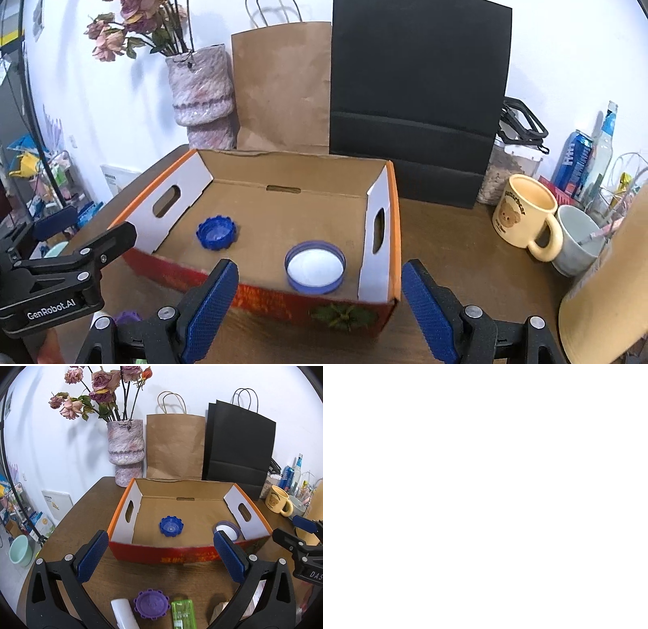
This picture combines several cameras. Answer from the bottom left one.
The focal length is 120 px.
Query: Planning a pinch grasp on the blue toothed cap seen at (171, 526): how wide is it? Tell me briefly.
Result: About 0.05 meters.
